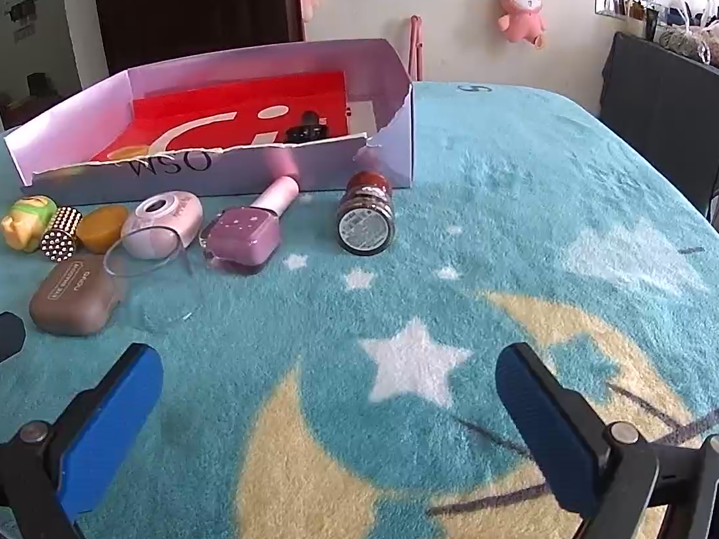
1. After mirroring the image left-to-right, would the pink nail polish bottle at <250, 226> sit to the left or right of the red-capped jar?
right
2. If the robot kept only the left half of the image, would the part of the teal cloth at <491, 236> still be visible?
no
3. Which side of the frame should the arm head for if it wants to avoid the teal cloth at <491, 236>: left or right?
left
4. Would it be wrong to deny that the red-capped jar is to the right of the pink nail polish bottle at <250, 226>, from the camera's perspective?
yes
